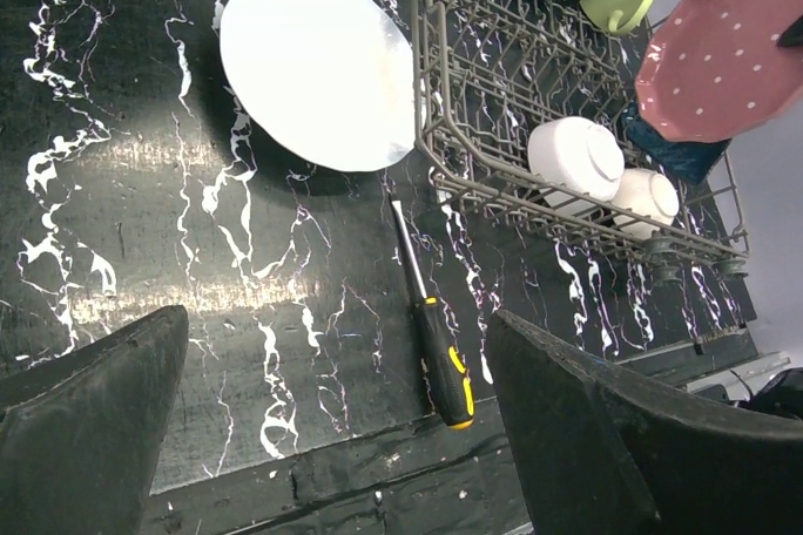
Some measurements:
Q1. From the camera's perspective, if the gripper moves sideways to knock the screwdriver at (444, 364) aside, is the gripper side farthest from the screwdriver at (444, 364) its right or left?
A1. left

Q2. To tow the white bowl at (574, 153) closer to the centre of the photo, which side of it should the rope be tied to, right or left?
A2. left

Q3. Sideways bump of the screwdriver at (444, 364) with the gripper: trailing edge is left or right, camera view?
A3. left

